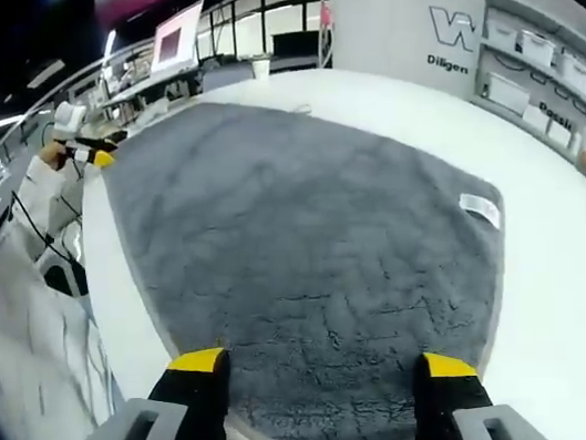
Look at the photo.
### How far is it from the surface at (269, 300) over to the small white label @ (480, 208)?
22.1 cm

### How distant is the surface at (316, 428) from the surface at (485, 249)?
18.8 cm

### Figure out whether the small white label @ (480, 208) or the surface at (269, 300) is nearer the camera.
the surface at (269, 300)

### Assess if the surface at (336, 111) is at a larger distance from the camera than the surface at (195, 216). Return a boolean.
true

